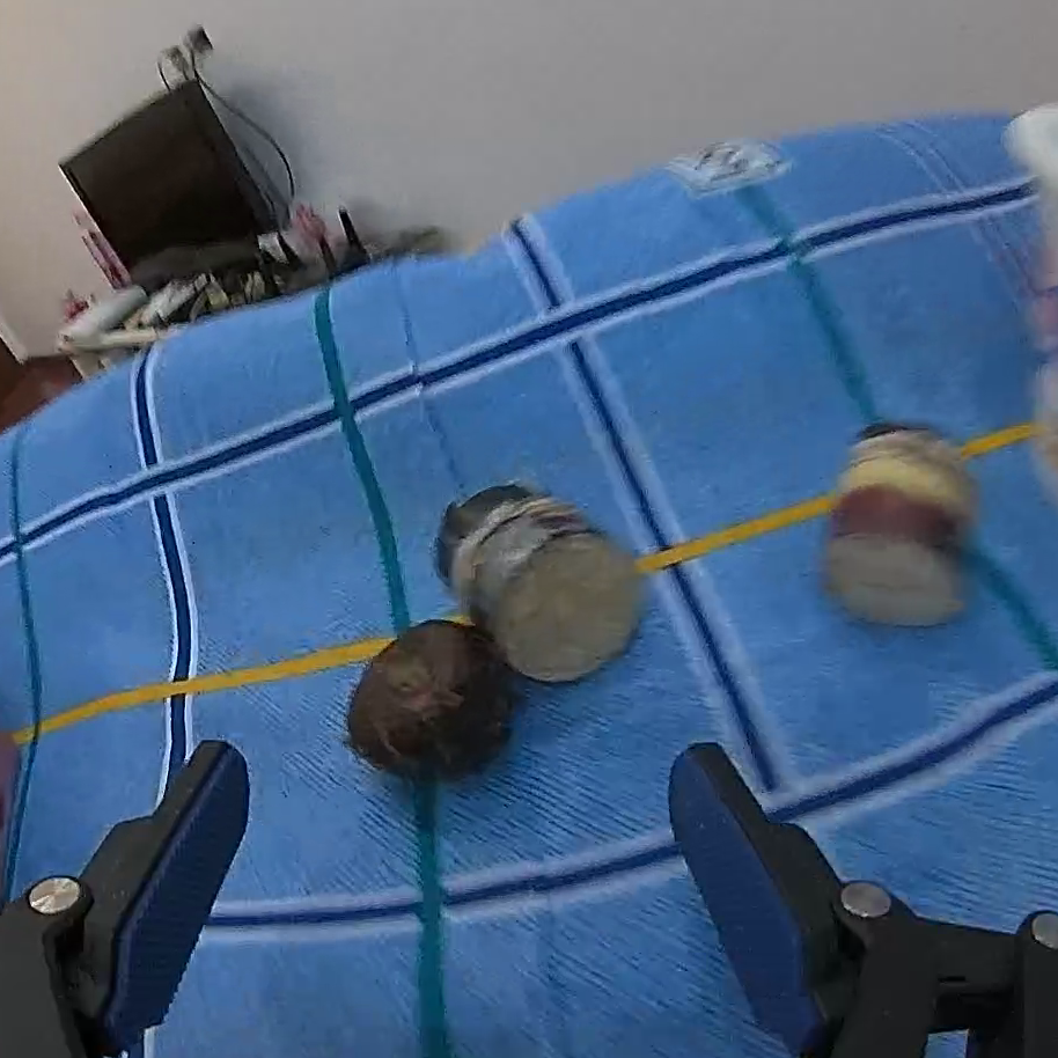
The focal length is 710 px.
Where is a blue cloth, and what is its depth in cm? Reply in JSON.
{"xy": [630, 354], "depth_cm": 20.0}
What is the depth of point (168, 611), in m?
0.233
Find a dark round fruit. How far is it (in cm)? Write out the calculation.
Location: (431, 710)
Edge pixels: (411, 778), (455, 623)
Apparent span = sqrt((455 - 411)**2 + (778 - 623)**2) = 161 px
Real span ~ 3.6 cm
Depth = focal length * real span / apparent span = 710 * 3.6 / 161 = 15.9 cm
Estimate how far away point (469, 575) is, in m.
0.161
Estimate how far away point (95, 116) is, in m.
1.624
